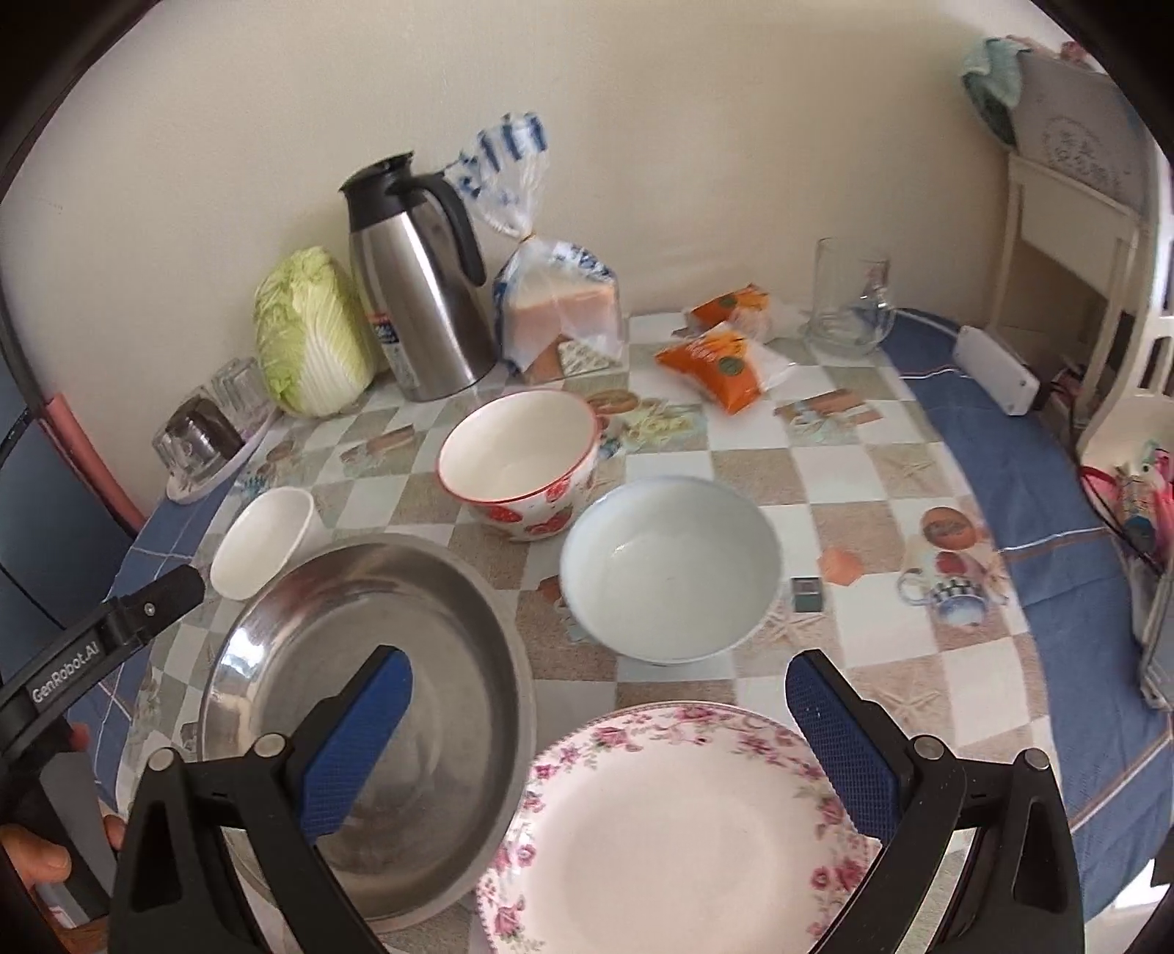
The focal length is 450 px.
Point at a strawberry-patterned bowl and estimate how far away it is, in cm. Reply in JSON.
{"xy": [522, 459], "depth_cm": 35.8}
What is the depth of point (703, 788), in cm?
19.1
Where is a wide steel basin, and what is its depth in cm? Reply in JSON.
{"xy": [455, 719], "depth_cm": 21.3}
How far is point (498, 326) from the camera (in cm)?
40.2
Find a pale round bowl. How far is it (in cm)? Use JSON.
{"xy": [672, 569], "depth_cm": 26.0}
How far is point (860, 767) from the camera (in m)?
0.066
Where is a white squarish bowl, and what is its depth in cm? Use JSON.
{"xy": [261, 544], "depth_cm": 32.6}
